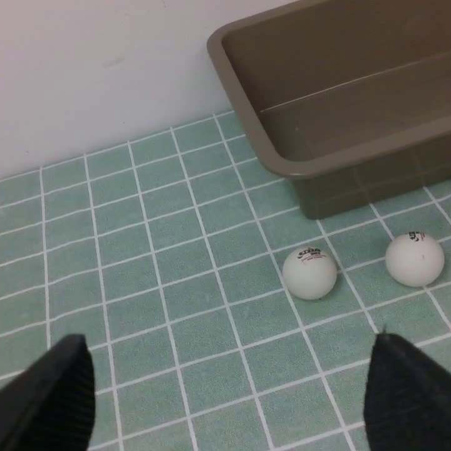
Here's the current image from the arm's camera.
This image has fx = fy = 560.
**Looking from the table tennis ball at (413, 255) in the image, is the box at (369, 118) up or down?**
up

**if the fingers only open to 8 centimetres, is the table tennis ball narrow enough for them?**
yes

